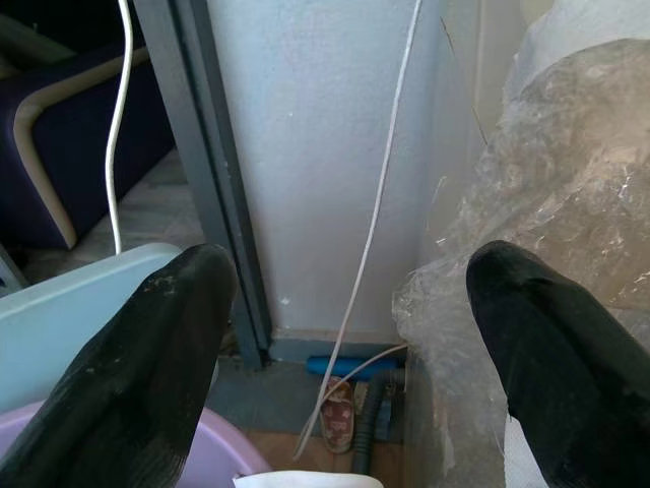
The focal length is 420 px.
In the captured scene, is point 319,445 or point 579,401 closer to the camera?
point 579,401

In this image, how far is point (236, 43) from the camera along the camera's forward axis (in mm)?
641

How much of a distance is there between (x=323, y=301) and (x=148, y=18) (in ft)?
2.044

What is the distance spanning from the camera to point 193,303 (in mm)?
75

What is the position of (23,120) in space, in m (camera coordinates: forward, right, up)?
(1.142, -0.847, 0.340)

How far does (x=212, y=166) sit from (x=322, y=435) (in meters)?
0.607

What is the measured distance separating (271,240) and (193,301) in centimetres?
78.9

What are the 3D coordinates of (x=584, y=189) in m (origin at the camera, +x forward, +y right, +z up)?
(0.112, 0.070, 0.014)

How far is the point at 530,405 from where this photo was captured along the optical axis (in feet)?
0.245

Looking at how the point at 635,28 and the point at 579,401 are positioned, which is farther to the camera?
the point at 635,28

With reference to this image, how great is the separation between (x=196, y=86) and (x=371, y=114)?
0.917 ft

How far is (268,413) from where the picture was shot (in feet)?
3.041

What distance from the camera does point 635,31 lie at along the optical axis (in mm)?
119

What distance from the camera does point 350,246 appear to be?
83.9 cm

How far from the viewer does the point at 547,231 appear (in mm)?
117

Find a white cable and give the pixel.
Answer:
(373, 226)

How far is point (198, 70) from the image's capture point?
618 millimetres

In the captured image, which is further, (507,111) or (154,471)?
(507,111)
